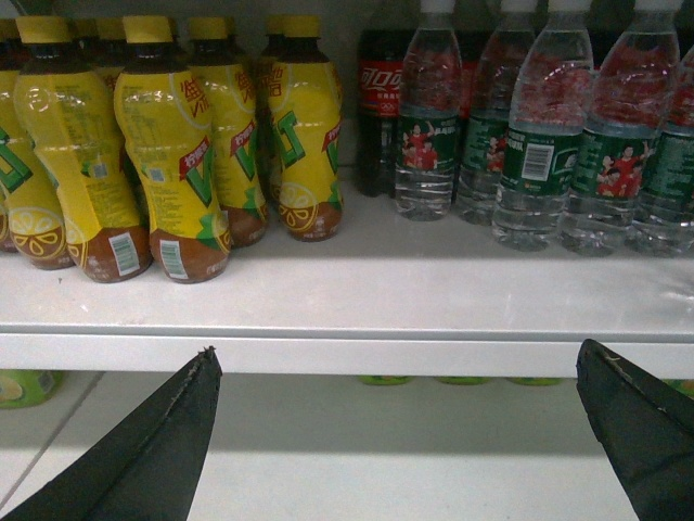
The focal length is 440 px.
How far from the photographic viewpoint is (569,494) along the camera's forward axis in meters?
0.49

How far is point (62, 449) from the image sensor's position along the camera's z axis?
1.758 ft

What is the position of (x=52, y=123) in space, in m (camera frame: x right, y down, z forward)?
(-0.218, -0.108, 0.312)

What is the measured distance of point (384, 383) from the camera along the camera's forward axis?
63.0 cm

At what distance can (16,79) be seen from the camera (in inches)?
12.31

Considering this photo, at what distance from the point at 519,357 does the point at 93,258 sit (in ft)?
1.17

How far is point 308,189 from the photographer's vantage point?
42.5cm

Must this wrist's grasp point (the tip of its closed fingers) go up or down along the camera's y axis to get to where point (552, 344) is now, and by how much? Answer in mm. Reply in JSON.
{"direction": "down", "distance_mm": 32}

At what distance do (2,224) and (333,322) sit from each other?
341mm

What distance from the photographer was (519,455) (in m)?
0.53

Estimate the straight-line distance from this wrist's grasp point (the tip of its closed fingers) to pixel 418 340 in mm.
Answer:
245

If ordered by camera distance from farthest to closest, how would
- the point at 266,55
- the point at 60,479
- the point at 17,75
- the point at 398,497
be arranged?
the point at 398,497
the point at 266,55
the point at 17,75
the point at 60,479

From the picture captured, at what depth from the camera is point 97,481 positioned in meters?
0.06

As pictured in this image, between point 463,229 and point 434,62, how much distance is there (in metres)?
0.17

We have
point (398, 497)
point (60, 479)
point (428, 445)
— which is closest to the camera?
point (60, 479)

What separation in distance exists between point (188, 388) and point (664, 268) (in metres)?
0.46

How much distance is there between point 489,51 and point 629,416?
421mm

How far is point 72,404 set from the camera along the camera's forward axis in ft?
1.95

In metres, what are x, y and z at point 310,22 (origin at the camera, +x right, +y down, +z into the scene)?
(-0.038, -0.213, 0.369)

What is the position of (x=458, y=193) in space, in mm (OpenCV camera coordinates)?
(117, -90, 499)

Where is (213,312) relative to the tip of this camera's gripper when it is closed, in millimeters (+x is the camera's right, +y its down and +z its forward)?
(-124, 10, 254)

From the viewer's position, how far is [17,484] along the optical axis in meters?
0.50

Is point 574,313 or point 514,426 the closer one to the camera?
point 574,313

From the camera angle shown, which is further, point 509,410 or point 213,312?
point 509,410

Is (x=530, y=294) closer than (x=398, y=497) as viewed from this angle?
Yes

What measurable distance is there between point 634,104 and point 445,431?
41.8 centimetres

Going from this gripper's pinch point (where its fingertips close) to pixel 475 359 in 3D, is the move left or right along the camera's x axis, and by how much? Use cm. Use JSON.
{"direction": "right", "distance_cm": 8.3}
